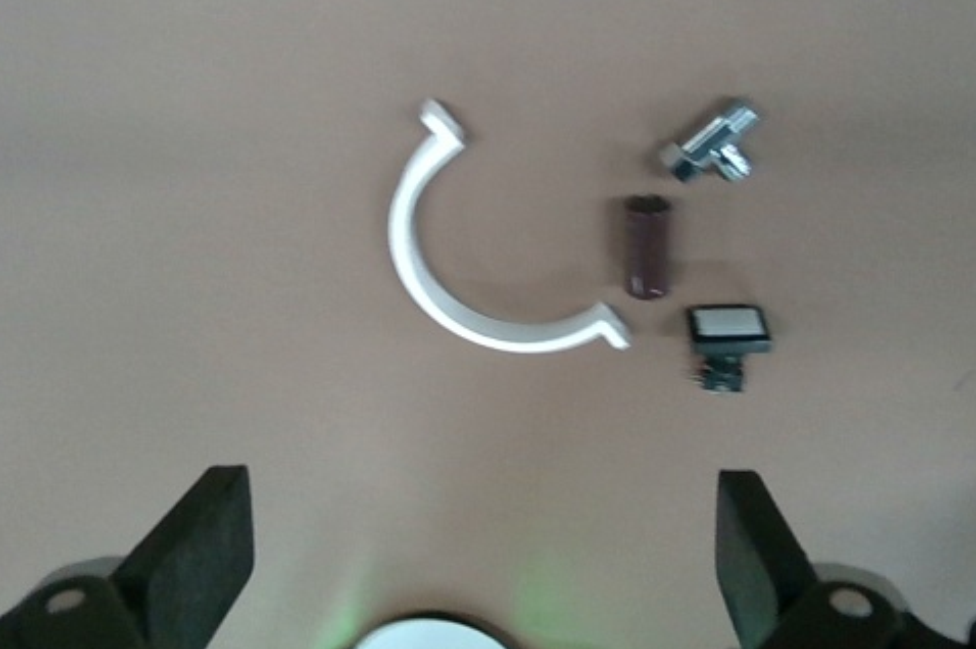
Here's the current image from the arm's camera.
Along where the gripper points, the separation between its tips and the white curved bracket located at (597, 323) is 0.35 m.
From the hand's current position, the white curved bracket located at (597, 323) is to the right.
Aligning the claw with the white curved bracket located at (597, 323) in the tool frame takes 0.05 m right and 0.04 m down.
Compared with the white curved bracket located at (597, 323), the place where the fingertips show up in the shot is lower.
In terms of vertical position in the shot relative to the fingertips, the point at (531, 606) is further down.
